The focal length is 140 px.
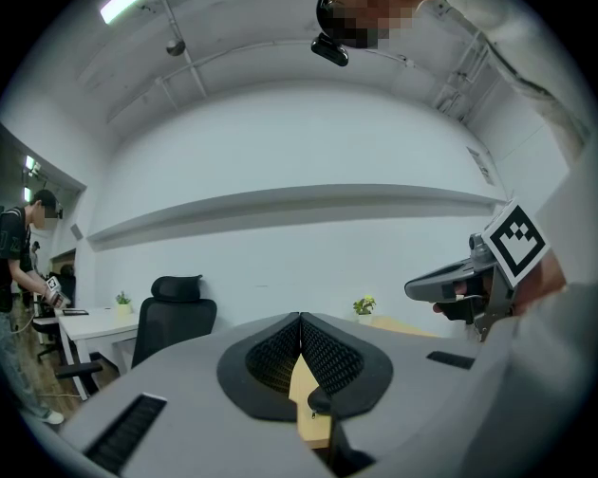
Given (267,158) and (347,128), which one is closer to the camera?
(267,158)

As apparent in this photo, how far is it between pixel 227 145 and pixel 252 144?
0.186 meters

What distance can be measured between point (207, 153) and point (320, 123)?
83.2cm

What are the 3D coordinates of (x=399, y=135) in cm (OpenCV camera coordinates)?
(81.4, -85.0, 87.8)

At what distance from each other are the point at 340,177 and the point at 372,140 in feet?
1.556

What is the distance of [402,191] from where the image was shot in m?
0.815

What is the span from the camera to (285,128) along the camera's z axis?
2.823 feet

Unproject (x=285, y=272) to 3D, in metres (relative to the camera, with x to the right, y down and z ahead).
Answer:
(-0.077, 0.189, 0.786)

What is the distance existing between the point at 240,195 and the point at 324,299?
743 millimetres

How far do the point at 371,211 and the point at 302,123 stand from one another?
0.795 meters

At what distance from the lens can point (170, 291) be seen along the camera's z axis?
0.635 m

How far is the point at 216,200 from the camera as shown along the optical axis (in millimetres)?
760

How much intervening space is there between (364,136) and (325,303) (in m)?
1.156

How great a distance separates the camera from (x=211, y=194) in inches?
28.70

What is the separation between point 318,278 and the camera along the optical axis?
77.7cm

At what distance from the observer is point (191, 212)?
843mm

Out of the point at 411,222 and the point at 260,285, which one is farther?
the point at 411,222

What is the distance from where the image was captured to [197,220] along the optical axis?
86.3 centimetres

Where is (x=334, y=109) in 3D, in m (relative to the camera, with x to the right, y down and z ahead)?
(0.294, -1.077, 0.935)

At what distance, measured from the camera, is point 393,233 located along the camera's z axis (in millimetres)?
831
